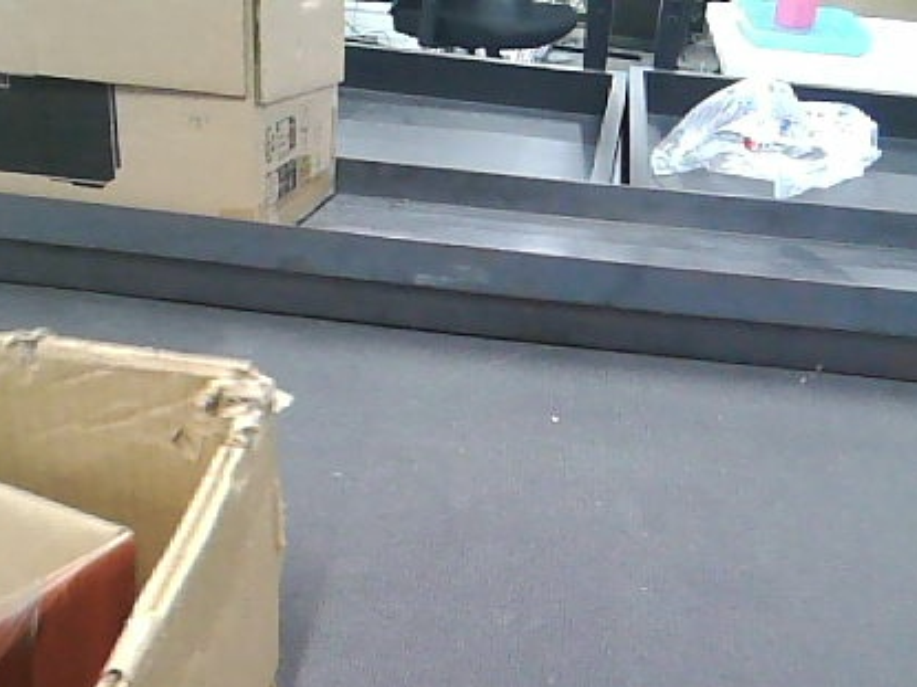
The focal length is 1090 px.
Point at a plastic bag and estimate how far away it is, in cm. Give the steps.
Location: (750, 131)
Opposite edges: (683, 121), (876, 158)
Apparent size = √((876 - 683)² + (158 - 121)²) = 197 px
Actual size ≈ 28.1 cm
Distance from the camera = focal length × actual size / apparent size = 1090 × 28.1 / 197 = 155.5 cm
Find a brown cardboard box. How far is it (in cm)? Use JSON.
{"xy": [144, 440], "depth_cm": 43.7}
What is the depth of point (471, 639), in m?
0.587
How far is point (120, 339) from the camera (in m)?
0.827
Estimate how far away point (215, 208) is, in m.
0.862
